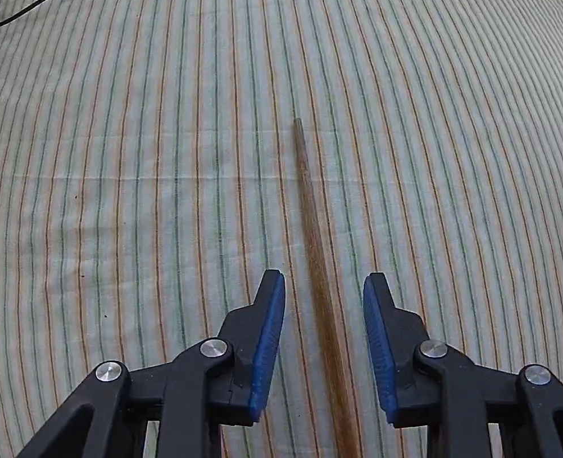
The scene depth at pixel (82, 168) is 0.143 meters.
The distance of the striped cloth at (152, 130) from pixel (340, 355) is about 0.128 meters.
In this image, the depth of the striped cloth at (152, 130) is roughly 0.150 meters.
Given pixel (340, 355) and pixel (517, 66), the farther one from the lens is pixel (517, 66).
Between pixel (535, 453) and pixel (285, 154), the one closer to the camera is pixel (535, 453).
The distance between the lens and pixel (138, 332) is 0.129 meters.
